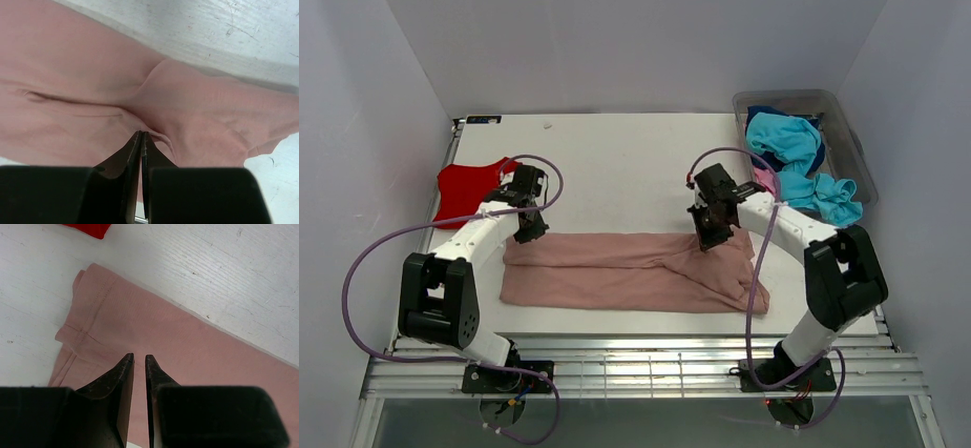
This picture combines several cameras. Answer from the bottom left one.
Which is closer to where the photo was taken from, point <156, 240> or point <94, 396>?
point <94, 396>

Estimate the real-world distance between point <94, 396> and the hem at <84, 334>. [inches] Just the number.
5.3

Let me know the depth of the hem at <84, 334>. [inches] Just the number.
7.6

